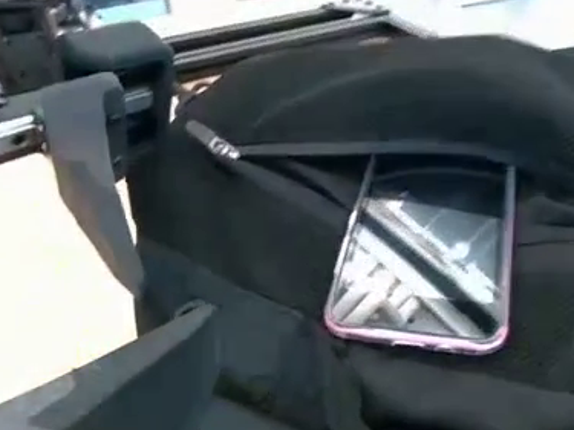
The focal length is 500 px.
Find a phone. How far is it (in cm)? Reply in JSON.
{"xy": [421, 286], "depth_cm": 22.0}
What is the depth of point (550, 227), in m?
0.23
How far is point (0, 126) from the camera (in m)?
0.18
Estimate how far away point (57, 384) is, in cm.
6.9
